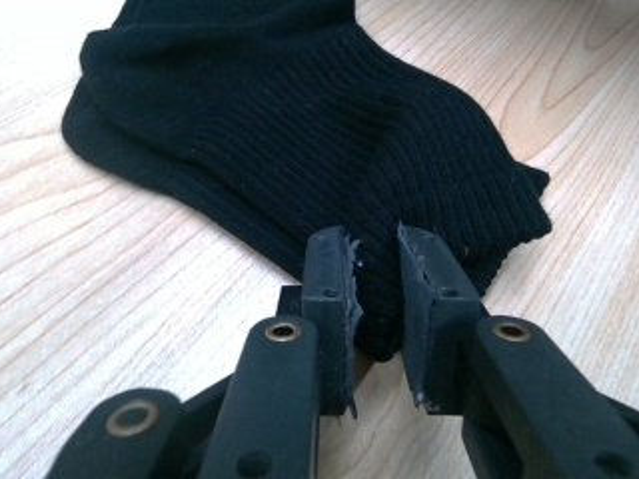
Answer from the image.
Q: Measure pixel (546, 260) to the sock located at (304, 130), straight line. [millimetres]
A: 82 mm
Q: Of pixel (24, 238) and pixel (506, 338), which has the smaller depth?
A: pixel (506, 338)
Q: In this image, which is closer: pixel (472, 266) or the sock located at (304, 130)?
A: pixel (472, 266)
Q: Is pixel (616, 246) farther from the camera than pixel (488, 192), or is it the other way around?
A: pixel (616, 246)
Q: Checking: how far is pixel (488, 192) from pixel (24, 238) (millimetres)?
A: 124 mm
